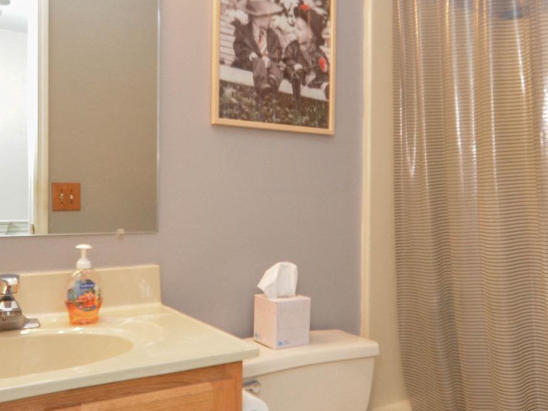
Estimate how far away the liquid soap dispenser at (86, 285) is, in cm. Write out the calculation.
Edges: (84, 244), (83, 325)
True size ≈ 18.5 cm
Apparent size = √((84 - 83)² + (325 - 244)²) = 81 px
Focal length ≈ 550 px
Distance = focal length × true size / apparent size = 550 × 18.5 / 81 = 125.6 cm
